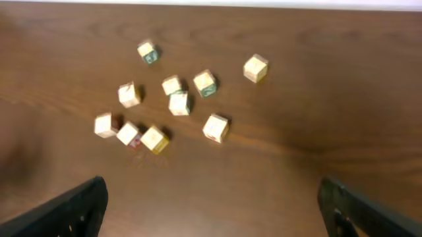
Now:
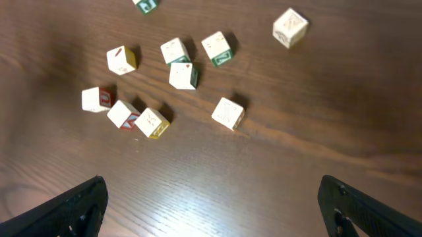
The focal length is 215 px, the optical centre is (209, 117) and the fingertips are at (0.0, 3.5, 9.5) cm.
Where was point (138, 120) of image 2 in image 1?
[143, 137]
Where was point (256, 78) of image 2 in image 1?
[234, 104]
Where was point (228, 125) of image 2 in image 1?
[216, 135]
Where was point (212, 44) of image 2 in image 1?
[201, 80]
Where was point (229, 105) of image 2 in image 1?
[216, 118]
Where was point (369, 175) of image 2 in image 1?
[326, 166]
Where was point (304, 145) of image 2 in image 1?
[277, 148]
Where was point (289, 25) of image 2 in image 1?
[254, 66]
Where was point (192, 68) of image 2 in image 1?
[187, 97]
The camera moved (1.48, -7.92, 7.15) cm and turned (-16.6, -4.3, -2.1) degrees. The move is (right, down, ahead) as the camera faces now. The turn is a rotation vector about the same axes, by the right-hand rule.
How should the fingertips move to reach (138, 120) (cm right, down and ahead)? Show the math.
Same point in image 1: (143, 137)
Lens distortion: small
Without the rotation = (143, 137) rotated by (16.6, 4.3, 2.1) degrees = (160, 72)
Parallax in y = 72 − 120 = -48 px
Pixels from centre = 72 − 117 = -45 px
Depth = (focal length × move down − pixels from centre × move ahead) ÷ parallax = (215 × (-7.92) − (-45) × 7.15) ÷ (-48) = (-1702.8 − (-321.75)) ÷ (-48) = -1381.05 ÷ (-48) = 28.8 cm
Right of the camera = (x − centre x) × depth ÷ focal length = (138 − 209) × 28.8 ÷ 215 = -9.5 cm
Down from the camera = (y − centre y) × depth ÷ focal length = (120 − 117) × 28.8 ÷ 215 = 0.4 cm
Offset = (right, down, depth) − fingertips = (-9.5, 0.4, 28.8) − (0.0, 3.5, 9.5) = (-9.5, -3.1, 19.3) cm
Between the fingers? no
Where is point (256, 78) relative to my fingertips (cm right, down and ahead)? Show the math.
Same point in image 1: (234, 104)
Lens distortion: small
Without the rotation = (234, 104) rotated by (16.6, 4.3, 2.1) degrees = (254, 39)
Parallax in y = 39 − 78 = -39 px
Pixels from centre = 39 − 117 = -78 px
Depth = (focal length × move down − pixels from centre × move ahead) ÷ parallax = (215 × (-7.92) − (-78) × 7.15) ÷ (-39) = (-1702.8 − (-557.7)) ÷ (-39) = -1145.1 ÷ (-39) = 29.4 cm
Right of the camera = (x − centre x) × depth ÷ focal length = (256 − 209) × 29.4 ÷ 215 = 6.4 cm
Down from the camera = (y − centre y) × depth ÷ focal length = (78 − 117) × 29.4 ÷ 215 = -5.3 cm
Offset = (right, down, depth) − fingertips = (6.4, -5.3, 29.4) − (0.0, 3.5, 9.5) = (6.4, -8.8, 19.9) cm
Between the fingers? no
